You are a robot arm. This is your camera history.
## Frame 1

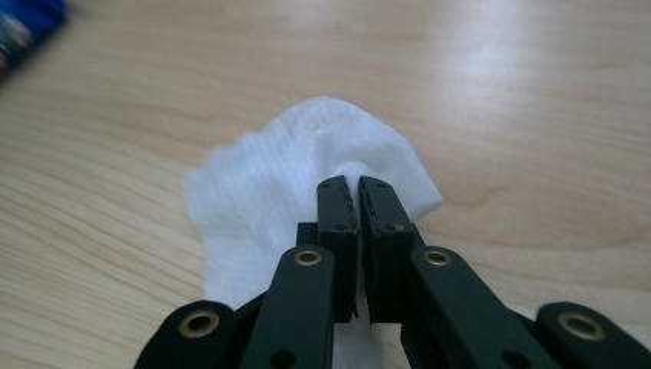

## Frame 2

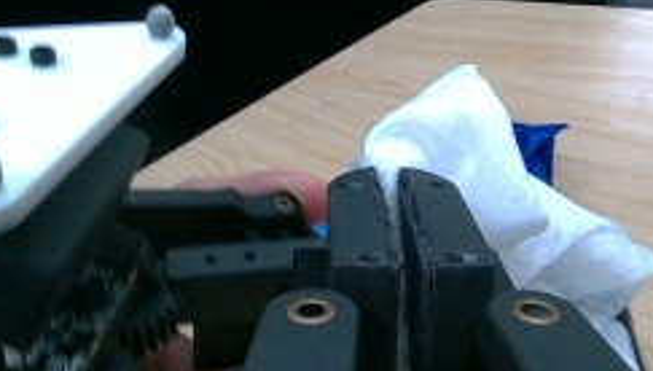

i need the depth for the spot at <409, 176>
9.9 cm.
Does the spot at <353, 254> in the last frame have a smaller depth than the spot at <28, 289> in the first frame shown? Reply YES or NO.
YES.
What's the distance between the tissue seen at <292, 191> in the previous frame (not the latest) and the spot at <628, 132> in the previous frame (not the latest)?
15.1 cm.
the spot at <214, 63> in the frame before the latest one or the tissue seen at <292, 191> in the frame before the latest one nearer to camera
The tissue seen at <292, 191> in the frame before the latest one.
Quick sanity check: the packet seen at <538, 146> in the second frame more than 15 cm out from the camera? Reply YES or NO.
YES.
